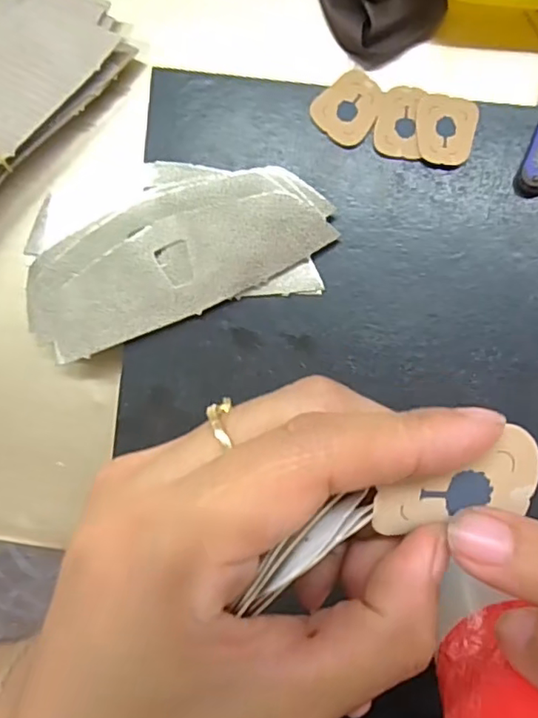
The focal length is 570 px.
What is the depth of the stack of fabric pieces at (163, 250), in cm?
31.4
